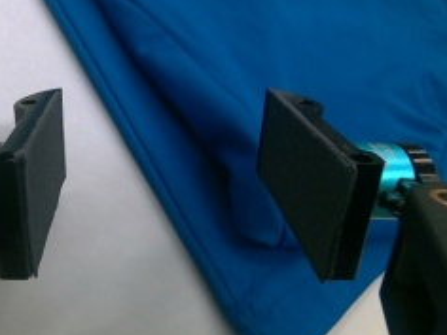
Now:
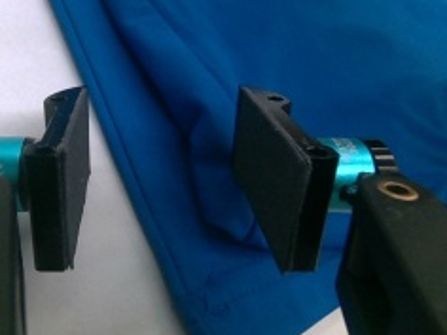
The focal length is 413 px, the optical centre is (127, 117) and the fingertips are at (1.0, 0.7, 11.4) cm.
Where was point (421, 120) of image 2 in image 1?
[401, 110]
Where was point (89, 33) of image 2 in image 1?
[105, 61]
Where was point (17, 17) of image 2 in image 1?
[37, 54]
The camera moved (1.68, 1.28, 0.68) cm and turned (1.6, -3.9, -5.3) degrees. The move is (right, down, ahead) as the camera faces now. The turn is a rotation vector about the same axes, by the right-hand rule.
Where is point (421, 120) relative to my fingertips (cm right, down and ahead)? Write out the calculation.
Same point in image 1: (401, 110)
Lens distortion: small
Corrected for the turn = (401, 110) rotated by (-1.6, 3.9, 5.3) degrees = (443, 149)
Parallax in y = 149 - 120 = 29 px
Pixels from centre = 149 - 117 = 32 px
Depth = (focal length * move down - pixels from centre * move ahead) / parallax = (413 * 1.28 - 32 * 0.68) / 29 = (528.64 - 21.76) / 29 = 506.88 / 29 = 17.5 cm
Right of the camera = (x - centre x) * depth / focal length = (421 - 127) * 17.5 / 413 = 12.5 cm
Down from the camera = (y - centre y) * depth / focal length = (120 - 117) * 17.5 / 413 = 0.1 cm
Offset = (right, down, depth) - fingertips = (12.5, 0.1, 17.5) - (1.0, 0.7, 11.4) = (11.5, -0.6, 6.1) cm
If I closed now, would that point be between the fingertips? no
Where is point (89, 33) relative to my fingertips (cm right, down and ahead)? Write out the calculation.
Same point in image 1: (105, 61)
Lens distortion: small
Corrected for the turn = (105, 61) rotated by (-1.6, 3.9, 5.3) degrees = (138, 72)
Parallax in x = 138 - 89 = 49 px
Pixels from centre = 138 - 127 = 11 px
Depth = (focal length * move right - pixels from centre * move ahead) / parallax = (413 * 1.68 - 11 * 0.68) / 49 = (693.84 - 7.48) / 49 = 686.36 / 49 = 14.0 cm
Right of the camera = (x - centre x) * depth / focal length = (89 - 127) * 14.0 / 413 = -1.3 cm
Down from the camera = (y - centre y) * depth / focal length = (33 - 117) * 14.0 / 413 = -2.8 cm
Offset = (right, down, depth) - fingertips = (-1.3, -2.8, 14.0) - (1.0, 0.7, 11.4) = (-2.3, -3.5, 2.6) cm
If I closed now, would that point be between the fingertips? no
